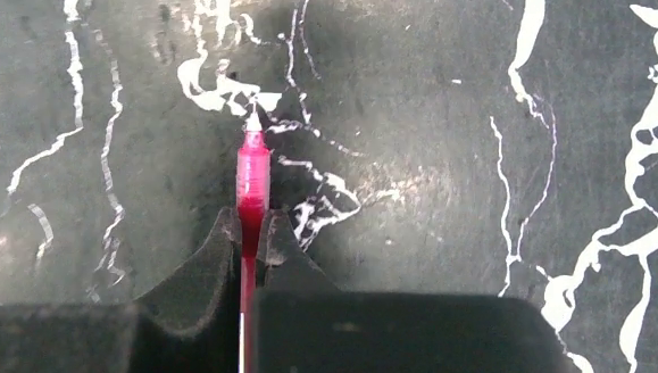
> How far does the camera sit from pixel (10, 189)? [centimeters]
14.9 centimeters
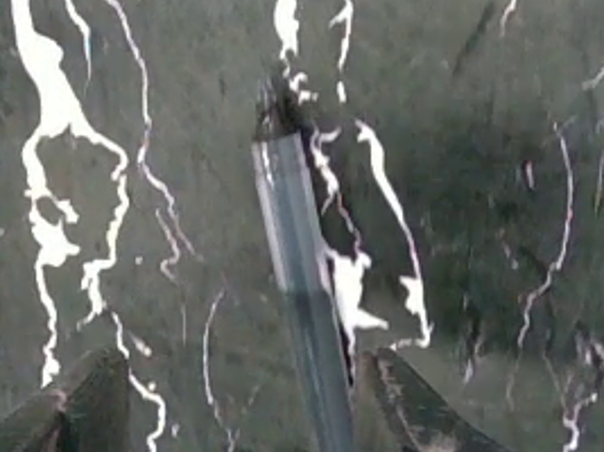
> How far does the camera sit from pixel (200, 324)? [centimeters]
20.2 centimeters
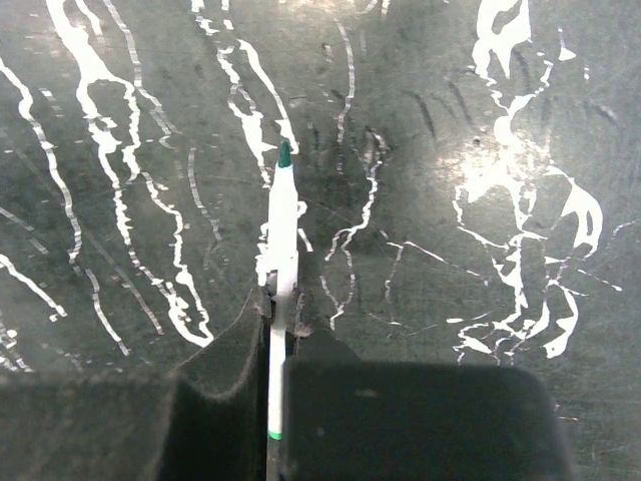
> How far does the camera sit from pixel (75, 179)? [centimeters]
18.9 centimeters
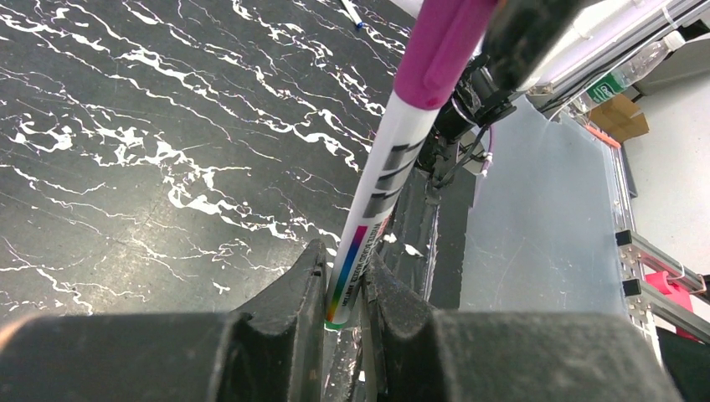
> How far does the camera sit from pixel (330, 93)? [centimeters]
50.6 centimeters
